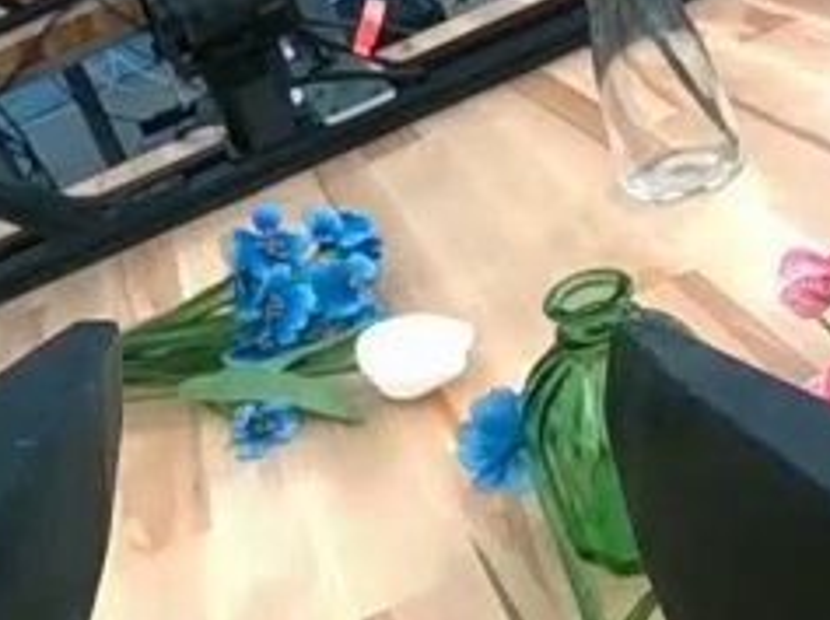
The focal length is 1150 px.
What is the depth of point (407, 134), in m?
0.60
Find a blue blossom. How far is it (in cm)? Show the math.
Position in the image: (488, 443)
Edge pixels: (484, 395), (499, 492)
Apparent span = sqrt((499 - 484)^2 + (492 - 395)^2) = 98 px
Physical span ≈ 3.0 cm
Distance = focal length * physical span / apparent span = 1150 * 3.0 / 98 = 35.2 cm
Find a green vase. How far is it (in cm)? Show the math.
Position in the image: (590, 302)
Edge pixels: (577, 275), (584, 558)
Apparent span = sqrt((584 - 577)^2 + (558 - 275)^2) = 283 px
Physical span ≈ 8.1 cm
Distance = focal length * physical span / apparent span = 1150 * 8.1 / 283 = 32.9 cm
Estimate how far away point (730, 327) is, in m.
0.37
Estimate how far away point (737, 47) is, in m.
0.55
